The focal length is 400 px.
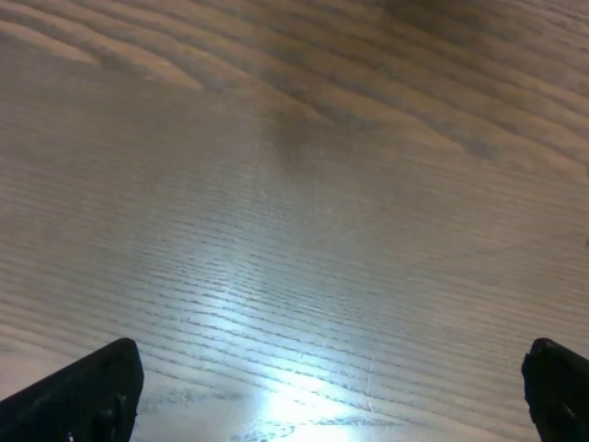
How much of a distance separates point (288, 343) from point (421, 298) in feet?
0.29

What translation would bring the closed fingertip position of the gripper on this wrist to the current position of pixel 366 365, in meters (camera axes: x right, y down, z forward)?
(0.039, 0.060, 0.160)

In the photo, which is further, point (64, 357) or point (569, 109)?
point (64, 357)

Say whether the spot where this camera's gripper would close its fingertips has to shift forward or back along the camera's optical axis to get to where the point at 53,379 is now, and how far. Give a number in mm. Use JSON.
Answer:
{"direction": "back", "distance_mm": 20}

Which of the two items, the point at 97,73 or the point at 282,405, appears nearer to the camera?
the point at 97,73

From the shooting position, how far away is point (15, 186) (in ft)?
0.82

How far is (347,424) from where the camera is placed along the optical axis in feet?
0.86

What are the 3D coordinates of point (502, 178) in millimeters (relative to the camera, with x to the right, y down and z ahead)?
(129, -26, 236)

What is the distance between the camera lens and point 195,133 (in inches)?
9.51

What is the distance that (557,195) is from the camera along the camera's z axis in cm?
23.5

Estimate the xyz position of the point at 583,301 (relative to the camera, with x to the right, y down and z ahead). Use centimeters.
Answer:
(18.9, 5.3, 24.3)

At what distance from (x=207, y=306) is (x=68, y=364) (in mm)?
97

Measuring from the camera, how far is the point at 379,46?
230mm

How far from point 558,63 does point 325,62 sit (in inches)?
5.55

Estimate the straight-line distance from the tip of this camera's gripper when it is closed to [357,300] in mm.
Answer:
159

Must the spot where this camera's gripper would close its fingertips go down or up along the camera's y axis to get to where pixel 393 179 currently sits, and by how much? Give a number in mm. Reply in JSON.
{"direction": "up", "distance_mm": 59}

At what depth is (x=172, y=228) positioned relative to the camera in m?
0.25

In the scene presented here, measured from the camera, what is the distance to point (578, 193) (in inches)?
9.23

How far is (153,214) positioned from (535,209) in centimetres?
23.6

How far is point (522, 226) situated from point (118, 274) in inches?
9.98

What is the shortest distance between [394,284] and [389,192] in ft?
0.19

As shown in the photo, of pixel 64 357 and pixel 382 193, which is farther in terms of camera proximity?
pixel 64 357

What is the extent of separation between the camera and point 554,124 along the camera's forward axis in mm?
230

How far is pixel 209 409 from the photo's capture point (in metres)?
0.26

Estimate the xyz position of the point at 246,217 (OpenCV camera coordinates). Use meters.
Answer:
(-0.029, -0.002, 0.247)
